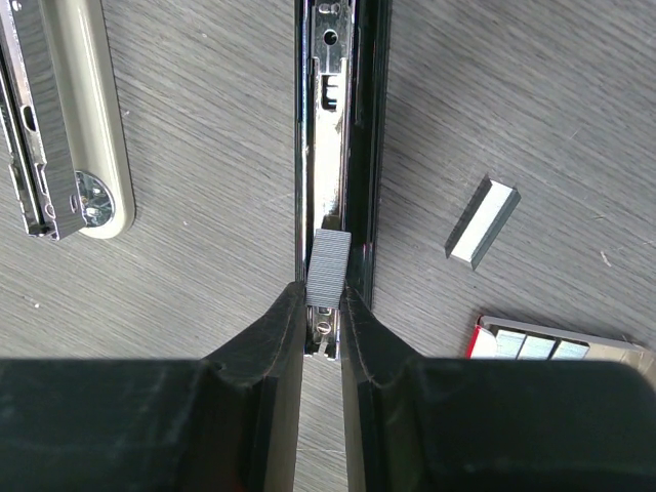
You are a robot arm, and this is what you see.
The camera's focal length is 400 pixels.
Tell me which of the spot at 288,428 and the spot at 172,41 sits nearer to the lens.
the spot at 288,428
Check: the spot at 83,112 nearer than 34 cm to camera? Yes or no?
yes
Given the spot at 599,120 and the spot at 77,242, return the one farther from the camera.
the spot at 77,242
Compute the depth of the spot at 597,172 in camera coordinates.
roughly 14.8 cm
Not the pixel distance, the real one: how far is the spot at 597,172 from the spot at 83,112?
roughly 20.5 cm
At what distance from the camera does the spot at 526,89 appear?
roughly 14.0 cm
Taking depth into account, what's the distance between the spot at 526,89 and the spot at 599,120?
roughly 2.8 cm
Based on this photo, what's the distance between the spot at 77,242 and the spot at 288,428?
roughly 18.0 cm
